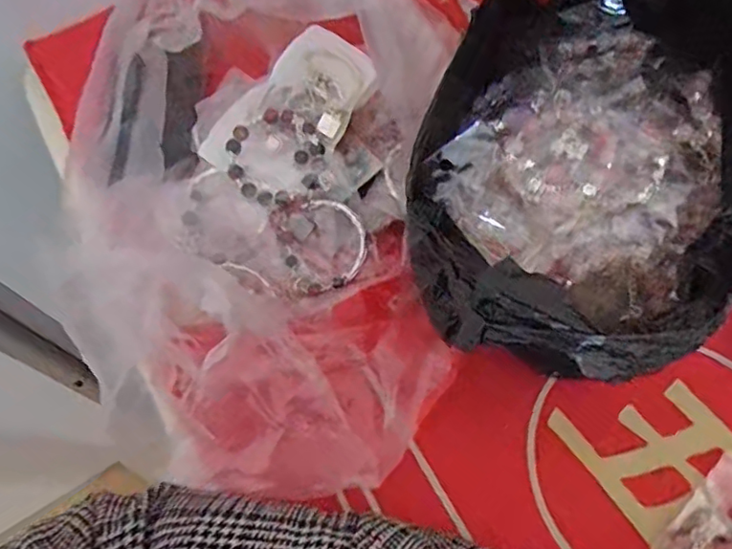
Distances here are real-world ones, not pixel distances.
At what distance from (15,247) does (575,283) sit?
56.4cm

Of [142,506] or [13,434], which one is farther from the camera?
[13,434]

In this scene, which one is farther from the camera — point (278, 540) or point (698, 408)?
point (698, 408)

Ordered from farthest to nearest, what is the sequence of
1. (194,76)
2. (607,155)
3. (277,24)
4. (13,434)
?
(13,434)
(277,24)
(194,76)
(607,155)

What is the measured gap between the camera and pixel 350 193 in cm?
35.6

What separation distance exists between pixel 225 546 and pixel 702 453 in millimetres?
237

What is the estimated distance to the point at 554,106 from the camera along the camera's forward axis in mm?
310

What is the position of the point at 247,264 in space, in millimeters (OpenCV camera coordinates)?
(-73, -6, 357)

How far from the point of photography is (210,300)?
27.0cm

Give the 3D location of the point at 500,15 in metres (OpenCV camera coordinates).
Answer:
(0.066, -0.126, 0.277)

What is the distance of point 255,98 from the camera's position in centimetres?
37.0

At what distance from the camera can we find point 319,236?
13.94 inches

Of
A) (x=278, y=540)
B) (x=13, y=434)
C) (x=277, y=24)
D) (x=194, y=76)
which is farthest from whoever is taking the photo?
(x=13, y=434)

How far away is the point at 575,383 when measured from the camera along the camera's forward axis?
0.318 metres

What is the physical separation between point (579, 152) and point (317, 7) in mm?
160

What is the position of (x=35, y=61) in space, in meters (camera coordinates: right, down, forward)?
(-0.236, -0.153, 0.423)

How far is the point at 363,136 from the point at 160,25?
13.2cm

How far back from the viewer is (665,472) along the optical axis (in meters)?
0.290

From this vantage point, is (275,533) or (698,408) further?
(698,408)

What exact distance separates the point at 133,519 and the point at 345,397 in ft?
0.367

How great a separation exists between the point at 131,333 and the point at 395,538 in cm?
17.0

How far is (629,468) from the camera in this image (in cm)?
29.5

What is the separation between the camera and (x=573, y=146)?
312 mm
